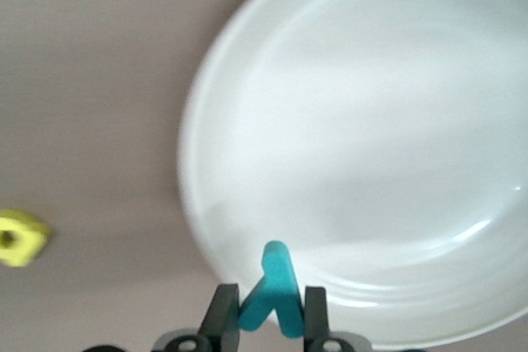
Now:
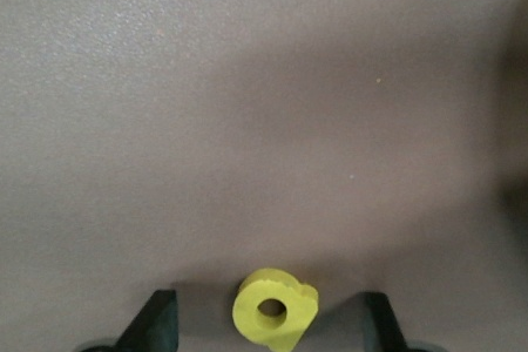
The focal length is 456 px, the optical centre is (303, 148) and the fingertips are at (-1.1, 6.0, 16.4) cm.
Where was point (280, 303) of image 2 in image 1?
[14, 233]
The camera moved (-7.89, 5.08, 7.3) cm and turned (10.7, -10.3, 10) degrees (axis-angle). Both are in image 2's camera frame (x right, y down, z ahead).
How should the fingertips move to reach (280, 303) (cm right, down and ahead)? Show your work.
In image 1: (14, 233)
Lens distortion: small
With the camera's turn undone = (14, 233) rotated by (-10.7, 10.3, -10) degrees = (130, 355)
Shift in x = 130 - 280 = -150 px
Pixels from centre = 130 - 303 = -173 px
Depth = (focal length * move right - pixels from centre * move ahead) / shift = (456 * (-7.89) - (-173) * 7.3) / (-150) = (-3597.84 - (-1262.9)) / (-150) = -2334.94 / (-150) = 15.6 cm
Right of the camera = (x - centre x) * depth / focal length = (280 - 303) * 15.6 / 456 = -0.8 cm
Down from the camera = (y - centre y) * depth / focal length = (303 - 148) * 15.6 / 456 = 5.3 cm
From the fingertips = (right, down, depth) - fingertips = (-0.8, 5.3, 15.6) - (-1.1, 6.0, 16.4) = (0.3, -0.7, -0.8) cm
Between the fingers? yes
